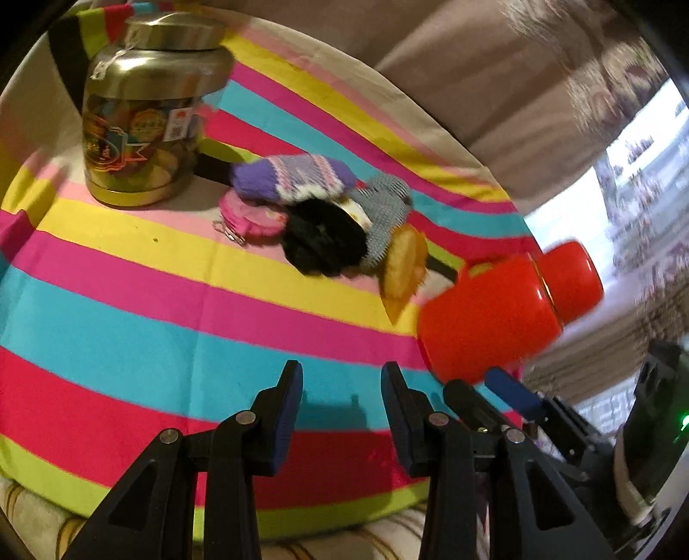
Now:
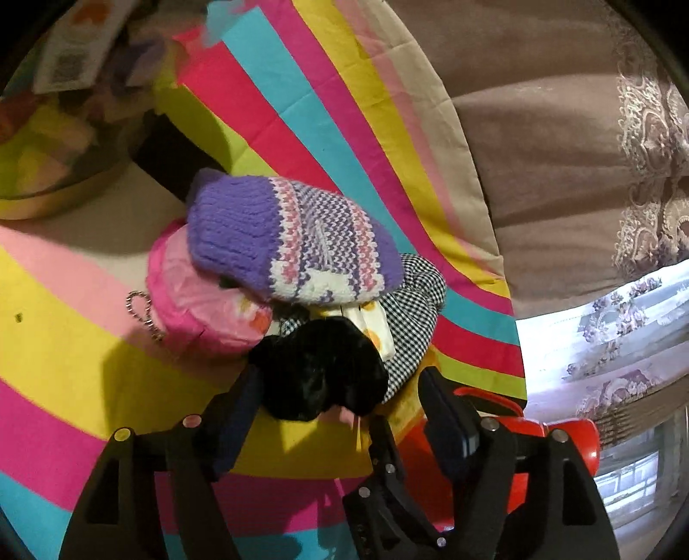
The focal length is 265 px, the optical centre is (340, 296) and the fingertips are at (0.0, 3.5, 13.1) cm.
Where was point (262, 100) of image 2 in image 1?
[250, 126]
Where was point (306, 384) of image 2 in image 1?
[313, 242]
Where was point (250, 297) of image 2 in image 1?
[274, 208]
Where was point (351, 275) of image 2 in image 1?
[321, 184]
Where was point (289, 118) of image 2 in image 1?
[269, 129]
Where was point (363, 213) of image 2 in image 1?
[321, 156]
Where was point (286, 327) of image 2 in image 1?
[296, 218]
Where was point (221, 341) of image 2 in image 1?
[263, 229]
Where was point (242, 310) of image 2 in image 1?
[271, 215]
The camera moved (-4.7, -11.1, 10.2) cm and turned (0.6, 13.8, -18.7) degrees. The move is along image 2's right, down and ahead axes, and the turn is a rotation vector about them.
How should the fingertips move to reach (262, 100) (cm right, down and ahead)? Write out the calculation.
Match in image 1: (250, 126)
Lens distortion: too large to triangulate
Depth by eye ≈ 19.5 cm
Right of the camera ≈ -7.4 cm
Down from the camera ≈ -18.9 cm
Offset = (right, down, depth) − fingertips = (-7.4, -18.9, 19.5) − (0.0, 3.5, 13.1) = (-7.4, -22.4, 6.4) cm
Is that point where the fingertips would close? no
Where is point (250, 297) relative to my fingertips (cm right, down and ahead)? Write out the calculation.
Match in image 1: (274, 208)
Lens distortion: too large to triangulate
Depth by eye ≈ 12.7 cm
Right of the camera ≈ -4.5 cm
Down from the camera ≈ 0.1 cm
Offset = (right, down, depth) − fingertips = (-4.5, 0.1, 12.7) − (0.0, 3.5, 13.1) = (-4.5, -3.4, -0.4) cm
Is that point where the fingertips would close? no
